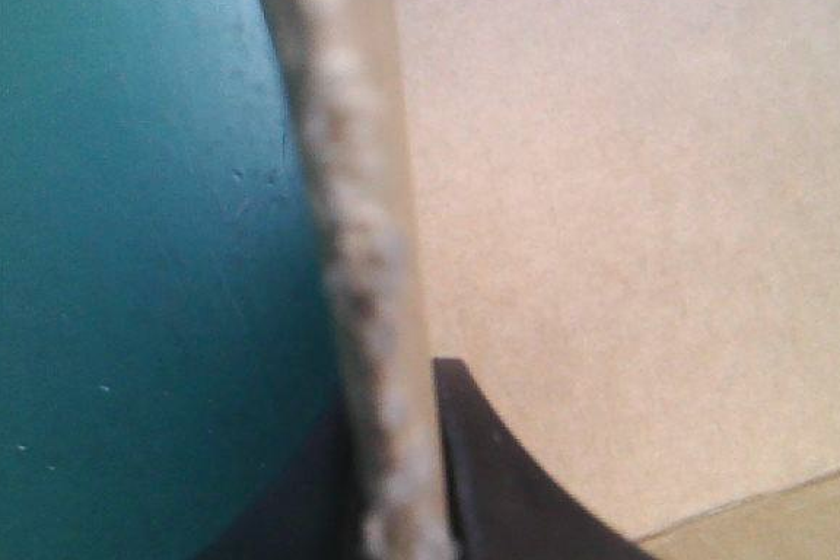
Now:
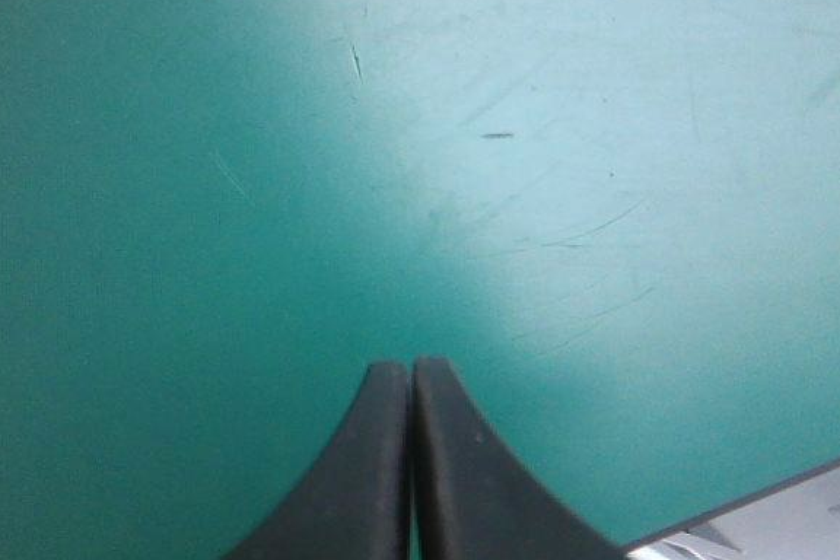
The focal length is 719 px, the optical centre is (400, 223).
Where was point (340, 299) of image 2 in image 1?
out of view
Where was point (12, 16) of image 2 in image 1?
out of view
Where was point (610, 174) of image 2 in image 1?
out of view
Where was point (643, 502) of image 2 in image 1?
out of view
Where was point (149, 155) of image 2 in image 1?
out of view
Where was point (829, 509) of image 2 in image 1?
out of view
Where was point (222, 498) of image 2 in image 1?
out of view
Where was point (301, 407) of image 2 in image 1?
out of view
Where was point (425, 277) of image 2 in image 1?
out of view
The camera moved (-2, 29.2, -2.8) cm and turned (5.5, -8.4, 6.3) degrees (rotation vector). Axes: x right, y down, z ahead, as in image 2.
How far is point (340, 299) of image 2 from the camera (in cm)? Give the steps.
In image 1: out of view, so can't triangulate
Estimated depth ≈ 22.5 cm
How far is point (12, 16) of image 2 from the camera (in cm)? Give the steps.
In image 1: out of view, so can't triangulate
Estimated depth ≈ 24.1 cm
